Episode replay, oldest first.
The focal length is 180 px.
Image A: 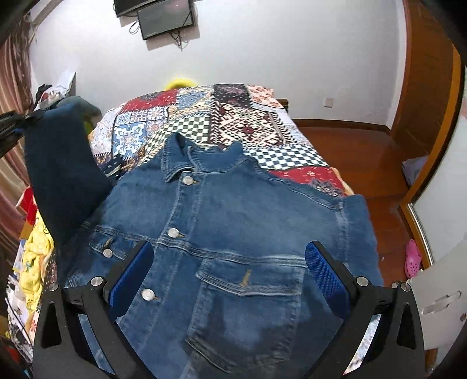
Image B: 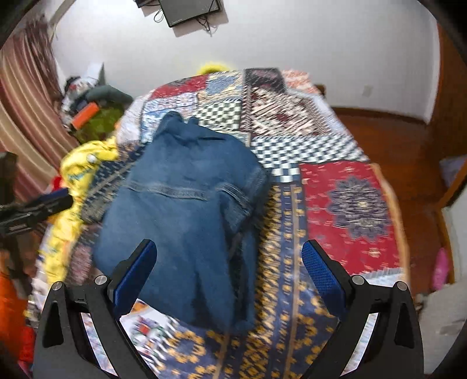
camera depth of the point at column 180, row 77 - 1222 mm
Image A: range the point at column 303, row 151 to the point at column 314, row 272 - 374 mm
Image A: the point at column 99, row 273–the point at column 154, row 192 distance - 180 mm
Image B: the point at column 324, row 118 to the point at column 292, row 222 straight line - 347 mm
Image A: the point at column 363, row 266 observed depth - 184 mm
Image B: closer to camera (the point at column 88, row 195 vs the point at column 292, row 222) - the point at column 292, row 222
